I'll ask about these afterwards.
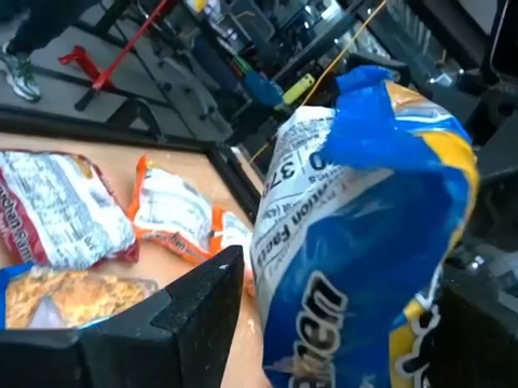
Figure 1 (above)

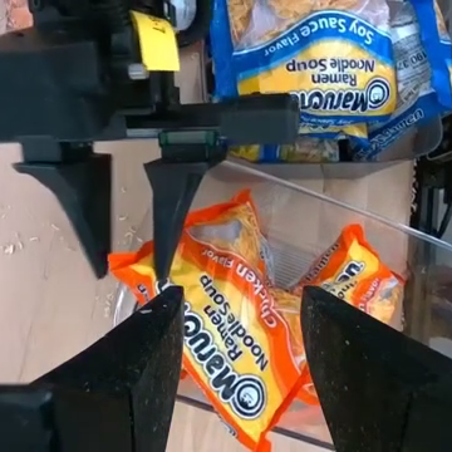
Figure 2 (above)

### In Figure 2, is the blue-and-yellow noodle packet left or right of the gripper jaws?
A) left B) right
B

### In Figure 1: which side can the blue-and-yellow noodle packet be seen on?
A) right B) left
A

